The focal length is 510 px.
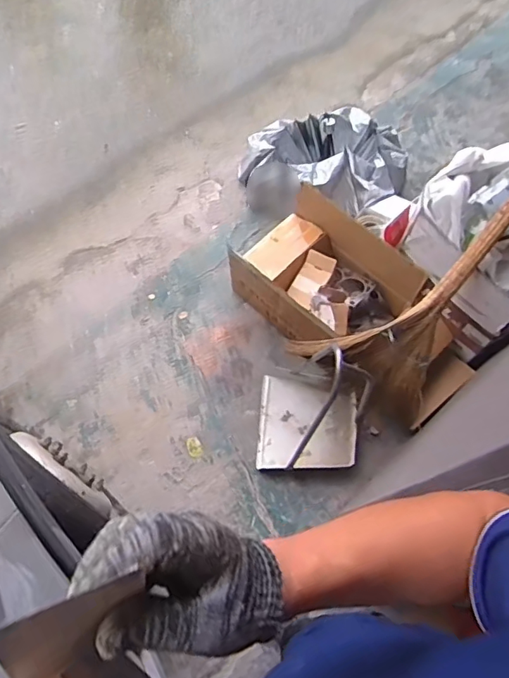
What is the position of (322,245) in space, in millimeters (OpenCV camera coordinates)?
(247, -339, 1842)

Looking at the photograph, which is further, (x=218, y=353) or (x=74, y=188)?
(x=74, y=188)

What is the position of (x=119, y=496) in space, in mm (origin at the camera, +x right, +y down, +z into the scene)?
(-396, 463, 1494)

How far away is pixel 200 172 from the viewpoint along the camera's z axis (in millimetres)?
2376

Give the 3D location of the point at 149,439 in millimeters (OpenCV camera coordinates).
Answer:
(-333, 321, 1613)

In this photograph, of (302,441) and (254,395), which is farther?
(254,395)

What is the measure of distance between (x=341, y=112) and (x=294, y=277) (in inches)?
38.15

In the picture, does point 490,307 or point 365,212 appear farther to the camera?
point 365,212

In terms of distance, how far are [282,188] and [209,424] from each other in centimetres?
100.1

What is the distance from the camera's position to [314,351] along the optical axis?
1.406 metres

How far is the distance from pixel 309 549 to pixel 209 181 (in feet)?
7.140

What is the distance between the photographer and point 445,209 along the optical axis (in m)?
1.547

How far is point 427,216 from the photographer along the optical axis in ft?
5.226

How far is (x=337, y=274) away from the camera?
1935 mm

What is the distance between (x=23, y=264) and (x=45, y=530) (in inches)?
61.55

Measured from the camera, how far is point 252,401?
171.4 centimetres

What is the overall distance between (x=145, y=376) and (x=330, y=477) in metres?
0.705

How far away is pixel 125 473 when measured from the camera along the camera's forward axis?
1545 mm

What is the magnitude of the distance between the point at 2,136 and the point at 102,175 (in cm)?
50.8

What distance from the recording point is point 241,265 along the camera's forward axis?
5.524 ft

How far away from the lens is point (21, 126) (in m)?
2.429

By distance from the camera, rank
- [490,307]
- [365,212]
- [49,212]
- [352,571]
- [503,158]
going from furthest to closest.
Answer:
[49,212] → [365,212] → [503,158] → [490,307] → [352,571]

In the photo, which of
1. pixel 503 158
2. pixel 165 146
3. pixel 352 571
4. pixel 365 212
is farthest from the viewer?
pixel 165 146
